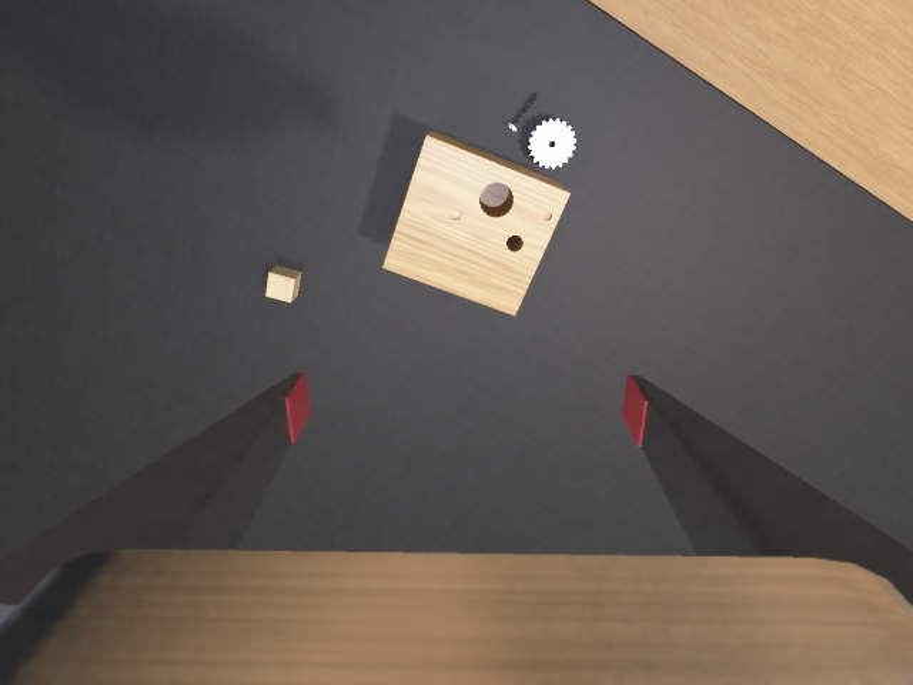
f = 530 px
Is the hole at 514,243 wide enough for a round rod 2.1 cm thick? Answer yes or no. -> No.
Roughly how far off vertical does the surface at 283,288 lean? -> 90°.
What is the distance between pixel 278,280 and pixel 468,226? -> 18.5 cm.
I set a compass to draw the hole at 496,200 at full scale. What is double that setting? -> 2.5 cm.
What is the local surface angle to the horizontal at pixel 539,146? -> 2°.
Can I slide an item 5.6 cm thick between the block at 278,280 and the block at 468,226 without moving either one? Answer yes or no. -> Yes.
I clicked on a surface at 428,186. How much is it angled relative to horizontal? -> 0°.
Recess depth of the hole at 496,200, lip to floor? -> 4.6 cm.
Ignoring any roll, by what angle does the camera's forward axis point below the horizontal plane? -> 66°.
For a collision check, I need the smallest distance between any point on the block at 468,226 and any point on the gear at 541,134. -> 0.7 cm.
